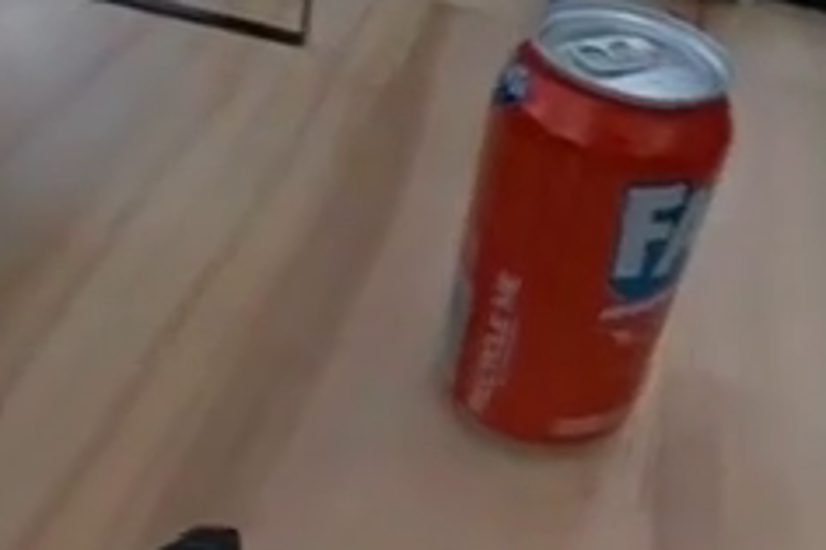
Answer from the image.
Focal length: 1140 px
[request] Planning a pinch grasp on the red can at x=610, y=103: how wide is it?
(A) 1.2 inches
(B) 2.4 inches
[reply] (B)
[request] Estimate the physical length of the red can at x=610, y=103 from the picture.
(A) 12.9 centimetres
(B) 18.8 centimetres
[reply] (A)
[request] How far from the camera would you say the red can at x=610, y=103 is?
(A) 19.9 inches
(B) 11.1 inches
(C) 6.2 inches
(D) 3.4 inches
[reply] (B)
